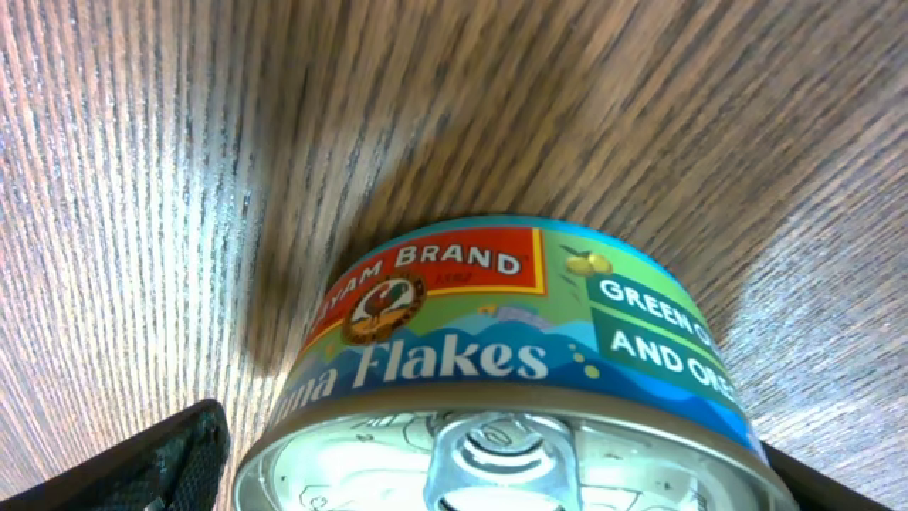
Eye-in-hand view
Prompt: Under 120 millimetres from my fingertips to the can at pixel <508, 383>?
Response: Yes

